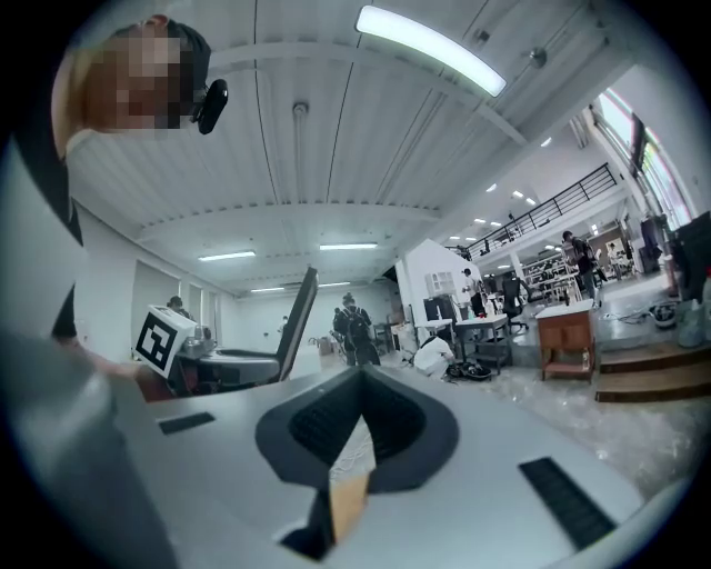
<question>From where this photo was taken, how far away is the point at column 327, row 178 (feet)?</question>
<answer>6.4 feet</answer>
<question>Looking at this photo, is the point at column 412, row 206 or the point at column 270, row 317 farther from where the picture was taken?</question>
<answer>the point at column 270, row 317</answer>
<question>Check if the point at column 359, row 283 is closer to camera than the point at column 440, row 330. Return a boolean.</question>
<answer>false</answer>
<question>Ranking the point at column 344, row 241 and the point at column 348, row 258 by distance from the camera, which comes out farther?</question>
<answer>the point at column 348, row 258</answer>
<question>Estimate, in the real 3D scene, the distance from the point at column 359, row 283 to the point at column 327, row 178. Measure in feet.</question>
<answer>11.7 feet</answer>
